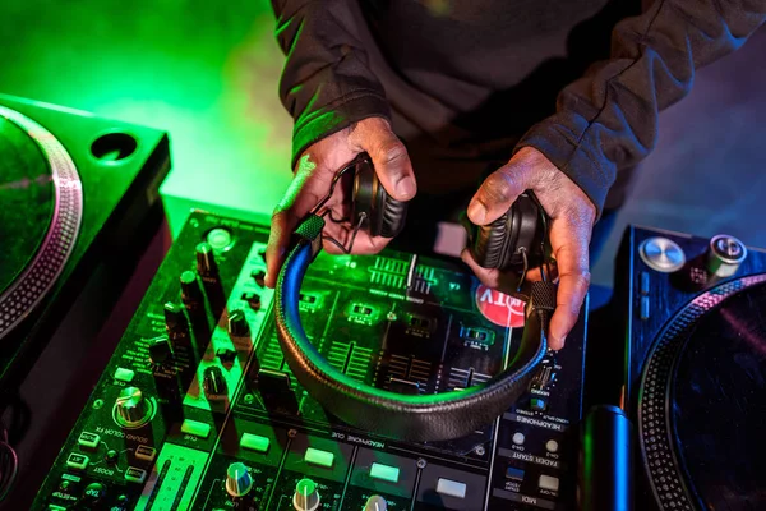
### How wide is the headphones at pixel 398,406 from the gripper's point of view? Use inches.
Roughly 6.5 inches.

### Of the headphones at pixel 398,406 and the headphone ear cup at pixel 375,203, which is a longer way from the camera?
The headphone ear cup is the more distant one.

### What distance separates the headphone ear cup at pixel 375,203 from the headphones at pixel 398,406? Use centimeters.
About 18.2 centimeters.

